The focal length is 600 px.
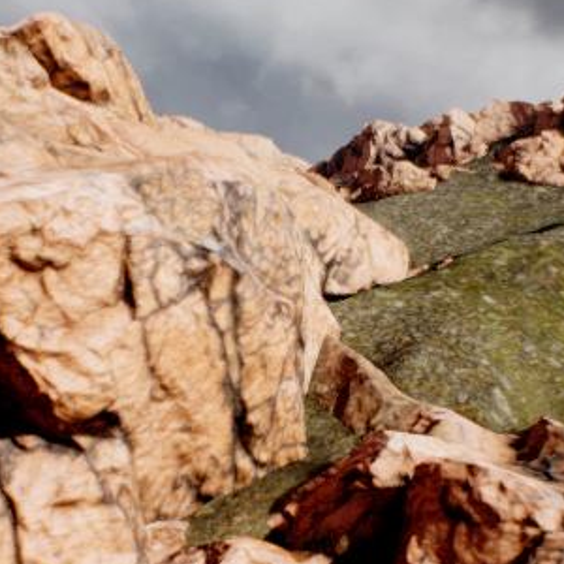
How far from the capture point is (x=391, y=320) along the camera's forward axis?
44752 millimetres

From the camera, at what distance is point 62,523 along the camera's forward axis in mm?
20644

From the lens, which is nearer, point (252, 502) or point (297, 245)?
point (252, 502)

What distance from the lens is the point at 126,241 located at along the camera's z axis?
77.9 ft

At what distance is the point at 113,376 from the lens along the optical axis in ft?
73.1

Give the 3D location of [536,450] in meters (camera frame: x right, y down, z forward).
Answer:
(13.25, 8.87, 30.57)

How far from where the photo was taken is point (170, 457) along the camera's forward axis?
82.9ft

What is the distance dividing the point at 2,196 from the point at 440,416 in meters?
23.5

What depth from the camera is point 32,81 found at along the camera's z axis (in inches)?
1672

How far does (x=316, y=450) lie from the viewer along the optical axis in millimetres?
32102

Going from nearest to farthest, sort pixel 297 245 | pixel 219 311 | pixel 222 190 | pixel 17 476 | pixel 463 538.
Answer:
pixel 463 538 < pixel 17 476 < pixel 219 311 < pixel 222 190 < pixel 297 245

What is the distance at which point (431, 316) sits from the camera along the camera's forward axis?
44.5m

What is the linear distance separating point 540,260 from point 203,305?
3939 centimetres

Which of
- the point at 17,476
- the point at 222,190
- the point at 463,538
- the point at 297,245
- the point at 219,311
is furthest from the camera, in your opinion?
the point at 297,245

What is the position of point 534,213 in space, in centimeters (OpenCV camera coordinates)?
(3195, -824, 7714)

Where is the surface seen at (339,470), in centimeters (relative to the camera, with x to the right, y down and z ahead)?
(262, 871, 2671)

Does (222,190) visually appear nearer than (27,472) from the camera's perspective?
No

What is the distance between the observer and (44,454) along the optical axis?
845 inches

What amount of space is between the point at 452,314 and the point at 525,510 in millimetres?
25792

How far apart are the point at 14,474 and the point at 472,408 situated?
25.1 metres

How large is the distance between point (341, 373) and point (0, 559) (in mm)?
23156

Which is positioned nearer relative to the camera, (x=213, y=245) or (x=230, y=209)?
(x=213, y=245)

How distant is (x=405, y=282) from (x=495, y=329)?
32.2ft
